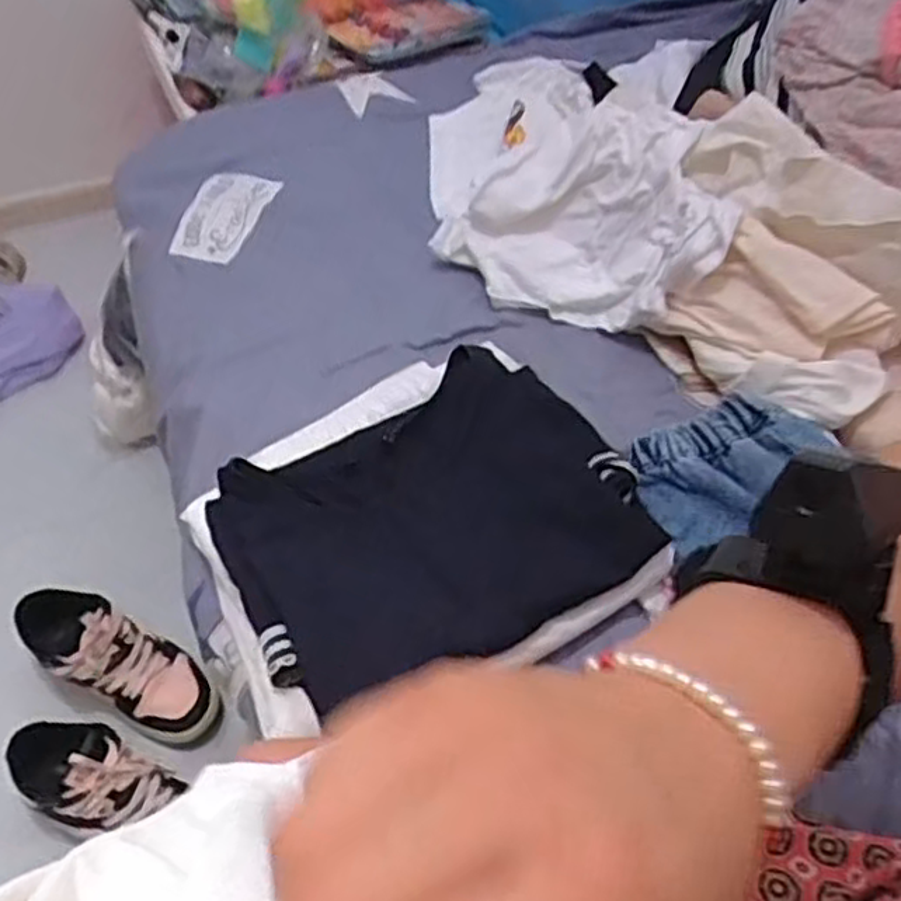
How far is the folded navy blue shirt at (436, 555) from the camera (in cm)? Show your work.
Edge pixels: (260, 656), (629, 468)
Real size ≈ 30.6 cm
Size in the image = √((629 − 260)² + (656 − 468)²) = 414 px
Focal length ≈ 870 px
Distance = focal length × real size ÷ size in the image = 870 × 30.6 ÷ 414 = 64.3 cm
